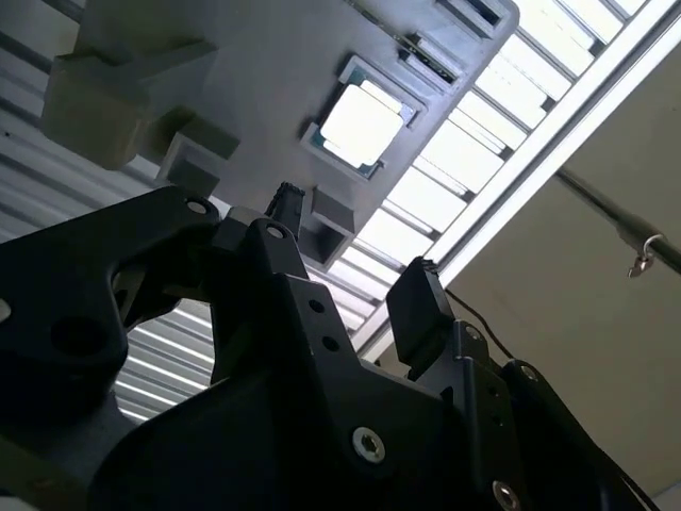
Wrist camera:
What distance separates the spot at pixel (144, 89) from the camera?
Approximately 14.9cm
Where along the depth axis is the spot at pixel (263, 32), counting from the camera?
Approximately 25.0cm
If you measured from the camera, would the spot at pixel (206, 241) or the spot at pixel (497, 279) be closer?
The spot at pixel (206, 241)
